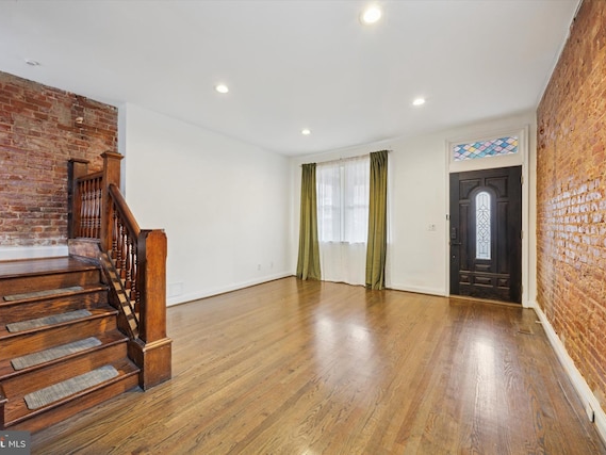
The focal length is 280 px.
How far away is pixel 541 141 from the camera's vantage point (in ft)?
11.8

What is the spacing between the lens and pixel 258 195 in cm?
567

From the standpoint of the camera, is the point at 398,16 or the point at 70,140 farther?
the point at 70,140

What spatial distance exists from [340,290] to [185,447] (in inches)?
152

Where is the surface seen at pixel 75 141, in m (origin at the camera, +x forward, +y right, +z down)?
(3.41, -2.87, -1.08)

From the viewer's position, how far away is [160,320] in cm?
205

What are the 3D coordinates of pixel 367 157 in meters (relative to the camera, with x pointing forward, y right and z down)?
(5.38, 1.25, -1.36)

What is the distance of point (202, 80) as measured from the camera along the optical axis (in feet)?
9.93

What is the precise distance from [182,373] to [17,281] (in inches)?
57.6

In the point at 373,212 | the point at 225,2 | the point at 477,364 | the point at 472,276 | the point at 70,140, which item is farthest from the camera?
the point at 373,212

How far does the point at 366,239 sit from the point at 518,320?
2.59m

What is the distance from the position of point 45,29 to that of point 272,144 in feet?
11.7

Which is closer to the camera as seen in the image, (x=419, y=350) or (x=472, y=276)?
(x=419, y=350)

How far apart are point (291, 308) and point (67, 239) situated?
2960 millimetres

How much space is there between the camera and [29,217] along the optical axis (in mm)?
3062

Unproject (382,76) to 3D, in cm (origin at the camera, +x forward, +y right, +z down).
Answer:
(295, 85, -161)

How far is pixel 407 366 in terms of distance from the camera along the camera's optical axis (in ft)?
7.77

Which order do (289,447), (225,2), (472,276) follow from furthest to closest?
(472,276)
(225,2)
(289,447)

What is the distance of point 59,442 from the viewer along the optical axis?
148cm

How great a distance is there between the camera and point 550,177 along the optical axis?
313 cm

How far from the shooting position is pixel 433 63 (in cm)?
273

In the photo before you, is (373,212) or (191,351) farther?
(373,212)

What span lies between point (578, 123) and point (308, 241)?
4528mm
